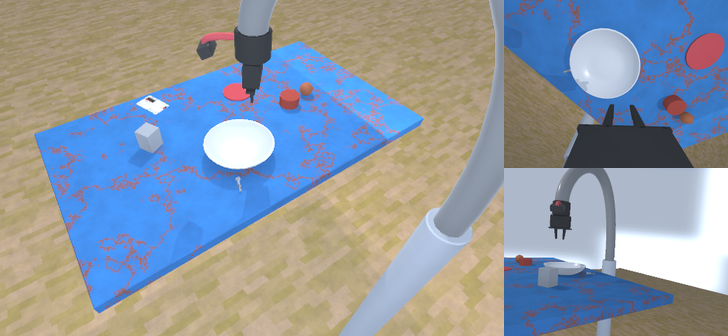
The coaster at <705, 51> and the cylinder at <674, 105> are 0.163 m apart.
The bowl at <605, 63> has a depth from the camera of 0.245 m.
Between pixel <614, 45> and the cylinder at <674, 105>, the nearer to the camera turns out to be pixel <614, 45>.
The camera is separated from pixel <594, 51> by 0.231 m.
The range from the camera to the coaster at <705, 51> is 0.226 m.
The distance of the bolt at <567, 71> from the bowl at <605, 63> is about 0.113 m.
